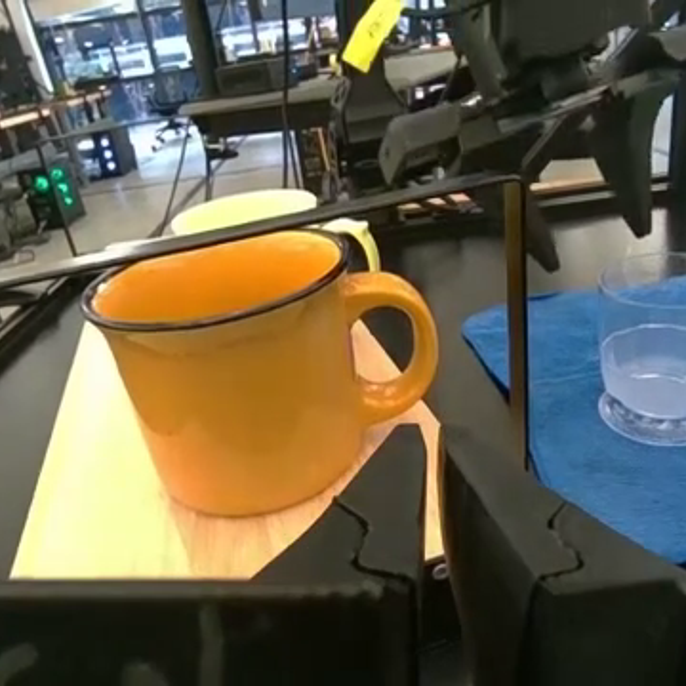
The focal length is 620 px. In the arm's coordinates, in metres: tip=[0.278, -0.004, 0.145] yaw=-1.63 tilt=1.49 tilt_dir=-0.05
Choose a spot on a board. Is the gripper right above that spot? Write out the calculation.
Board: at (141, 498)
Where the gripper would land: below the picture
Gap right in the picture ≈ -0.129 m
Gap up in the picture ≈ 0.133 m
Picture right, in the arm's axes = (cos(yaw), sin(yaw)) = (cos(-1.63), sin(-1.63)) = (-0.059, -0.998)
Picture up, in the arm's axes = (-sin(yaw), cos(yaw)) = (0.998, -0.059)
Move = gap right * picture right + gap up * picture up = -0.129 * (-0.059, -0.998) + 0.133 * (0.998, -0.059) = (0.140, 0.121) m
Target = tip + move = (0.278, -0.004) + (0.140, 0.121) = (0.418, 0.117) m
Length of the move = sqrt(0.140^2 + 0.121^2) = 0.185 m
Lined up (within 0.02 m)? 0.185 >= 0.02, so no
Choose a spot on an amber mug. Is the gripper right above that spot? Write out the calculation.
Amber mug: at (244, 389)
Where the gripper would land: below the picture
Gap right in the picture ≈ -0.064 m
Gap up in the picture ≈ 0.109 m
Picture right, in the arm's axes = (cos(yaw), sin(yaw)) = (cos(-1.63), sin(-1.63)) = (-0.059, -0.998)
Picture up, in the arm's axes = (-sin(yaw), cos(yaw)) = (0.998, -0.059)
Move = gap right * picture right + gap up * picture up = -0.064 * (-0.059, -0.998) + 0.109 * (0.998, -0.059) = (0.113, 0.057) m
Target = tip + move = (0.278, -0.004) + (0.113, 0.057) = (0.391, 0.053) m
Length of the move = sqrt(0.113^2 + 0.057^2) = 0.127 m
Lined up (within 0.02 m)? 0.127 >= 0.02, so no
